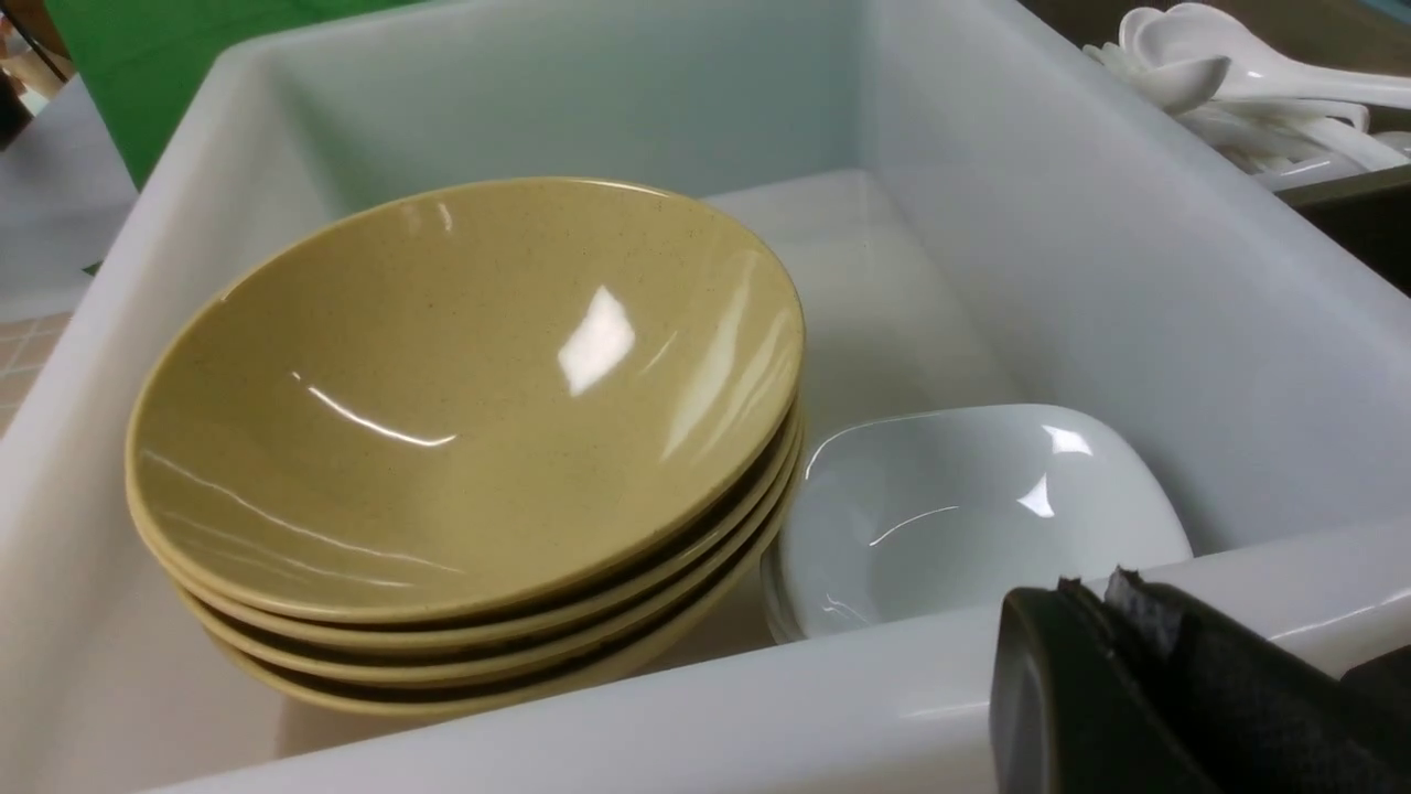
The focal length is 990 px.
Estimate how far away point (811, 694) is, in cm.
20.0
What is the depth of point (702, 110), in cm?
61.6
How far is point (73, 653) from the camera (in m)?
0.28
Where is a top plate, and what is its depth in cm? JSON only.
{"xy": [477, 389], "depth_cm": 42.0}
